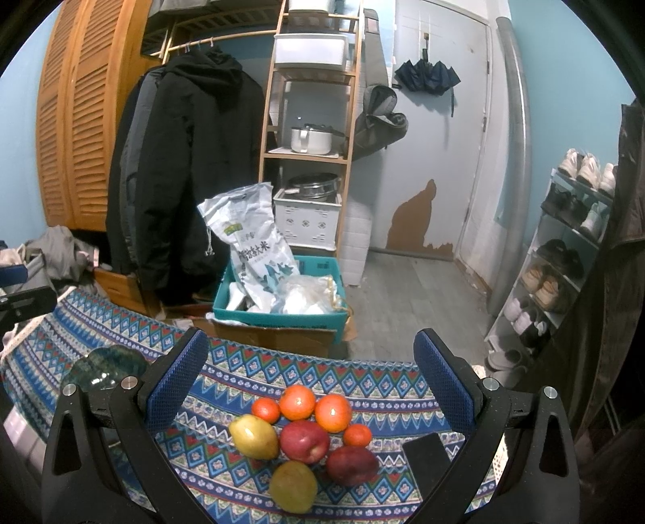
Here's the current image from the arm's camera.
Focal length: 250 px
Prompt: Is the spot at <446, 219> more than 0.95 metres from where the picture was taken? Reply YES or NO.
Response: YES.

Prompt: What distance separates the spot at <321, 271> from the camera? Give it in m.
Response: 0.841 metres.

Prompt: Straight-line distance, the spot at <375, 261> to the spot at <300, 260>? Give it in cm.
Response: 93.2 centimetres.

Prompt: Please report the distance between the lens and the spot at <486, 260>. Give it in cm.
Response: 140.7 centimetres.

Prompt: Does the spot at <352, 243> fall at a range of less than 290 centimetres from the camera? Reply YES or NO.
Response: YES.

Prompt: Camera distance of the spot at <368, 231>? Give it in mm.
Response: 1193 millimetres.

